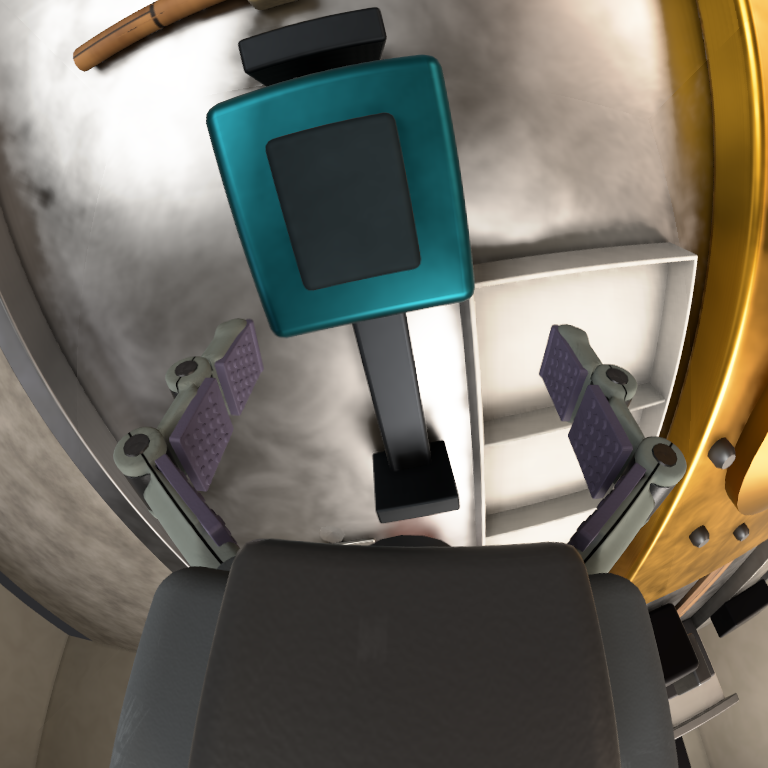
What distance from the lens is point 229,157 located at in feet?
0.344

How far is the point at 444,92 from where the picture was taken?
0.325ft

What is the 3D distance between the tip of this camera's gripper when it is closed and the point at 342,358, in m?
0.096

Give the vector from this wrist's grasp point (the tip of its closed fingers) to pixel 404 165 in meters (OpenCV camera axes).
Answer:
(0.000, -0.055, -0.028)

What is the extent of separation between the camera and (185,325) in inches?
8.25

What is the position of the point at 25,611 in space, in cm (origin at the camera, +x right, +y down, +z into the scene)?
(-433.3, 275.0, 270.9)

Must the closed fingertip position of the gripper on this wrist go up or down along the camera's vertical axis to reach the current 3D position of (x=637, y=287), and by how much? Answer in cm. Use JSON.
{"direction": "up", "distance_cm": 4.7}

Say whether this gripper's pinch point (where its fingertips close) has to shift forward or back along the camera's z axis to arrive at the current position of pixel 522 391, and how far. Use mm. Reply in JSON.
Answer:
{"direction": "forward", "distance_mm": 109}

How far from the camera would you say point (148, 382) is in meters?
0.229

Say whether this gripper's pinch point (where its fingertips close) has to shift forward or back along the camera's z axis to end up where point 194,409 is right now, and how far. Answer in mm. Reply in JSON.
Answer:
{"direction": "back", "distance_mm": 43}

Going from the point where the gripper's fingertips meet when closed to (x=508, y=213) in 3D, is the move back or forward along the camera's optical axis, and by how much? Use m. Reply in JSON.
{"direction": "forward", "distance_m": 0.047}

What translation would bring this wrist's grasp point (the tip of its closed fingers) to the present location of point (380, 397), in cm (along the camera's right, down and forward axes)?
(-0.9, 2.2, 8.1)

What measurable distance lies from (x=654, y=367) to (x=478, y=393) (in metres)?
0.151

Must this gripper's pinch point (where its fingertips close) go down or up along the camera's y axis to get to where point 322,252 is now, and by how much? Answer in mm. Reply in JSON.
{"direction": "up", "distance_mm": 27}

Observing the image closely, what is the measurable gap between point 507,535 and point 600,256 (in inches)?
10.52

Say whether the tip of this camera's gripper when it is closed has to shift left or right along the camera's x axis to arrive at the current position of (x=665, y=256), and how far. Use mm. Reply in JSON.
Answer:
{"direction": "right", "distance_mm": 153}

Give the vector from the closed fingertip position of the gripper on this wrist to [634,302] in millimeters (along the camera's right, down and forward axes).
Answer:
(156, -39, 75)

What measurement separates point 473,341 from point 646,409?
17.9 centimetres

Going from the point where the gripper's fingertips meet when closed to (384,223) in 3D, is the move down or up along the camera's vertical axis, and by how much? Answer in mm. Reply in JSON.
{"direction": "up", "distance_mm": 35}

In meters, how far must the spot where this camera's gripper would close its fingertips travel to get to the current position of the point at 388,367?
0.070
